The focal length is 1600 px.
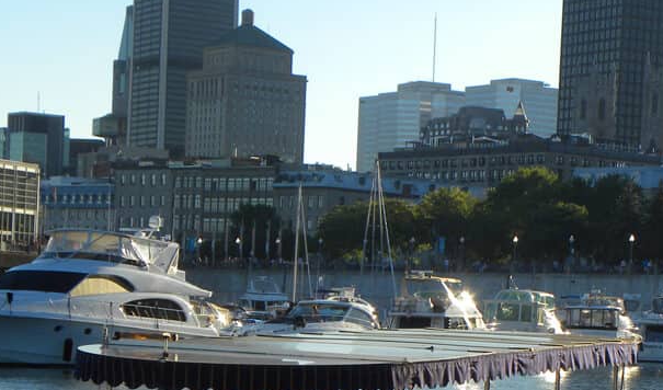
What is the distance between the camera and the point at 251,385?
16205 mm

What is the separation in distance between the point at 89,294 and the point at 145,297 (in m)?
2.34

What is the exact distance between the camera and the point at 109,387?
18211 mm

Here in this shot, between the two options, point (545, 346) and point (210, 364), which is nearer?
point (210, 364)

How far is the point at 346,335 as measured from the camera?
2135 cm

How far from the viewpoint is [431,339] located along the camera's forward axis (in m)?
21.8

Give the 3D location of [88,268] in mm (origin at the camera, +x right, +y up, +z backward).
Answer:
(-9929, -3045, -66288)

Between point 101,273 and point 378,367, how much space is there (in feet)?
166

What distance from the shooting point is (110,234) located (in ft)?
223

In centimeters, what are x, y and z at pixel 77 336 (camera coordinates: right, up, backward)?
(-1020, -572, -6507)

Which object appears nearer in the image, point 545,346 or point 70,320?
point 545,346

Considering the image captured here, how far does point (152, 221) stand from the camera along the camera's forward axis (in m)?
77.4

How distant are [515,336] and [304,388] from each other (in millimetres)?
6464

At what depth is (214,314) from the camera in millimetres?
71408

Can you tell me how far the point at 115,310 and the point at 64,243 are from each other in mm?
5787

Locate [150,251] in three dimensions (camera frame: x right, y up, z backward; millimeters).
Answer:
(-7851, -2472, -70352)

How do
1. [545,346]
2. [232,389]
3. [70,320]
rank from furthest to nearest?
1. [70,320]
2. [545,346]
3. [232,389]

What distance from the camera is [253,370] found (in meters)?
16.2

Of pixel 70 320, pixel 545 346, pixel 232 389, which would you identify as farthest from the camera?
pixel 70 320

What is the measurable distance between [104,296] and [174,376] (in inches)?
1952

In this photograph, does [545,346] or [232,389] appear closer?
[232,389]

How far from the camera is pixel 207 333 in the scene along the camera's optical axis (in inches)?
2650

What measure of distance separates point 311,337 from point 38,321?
150ft
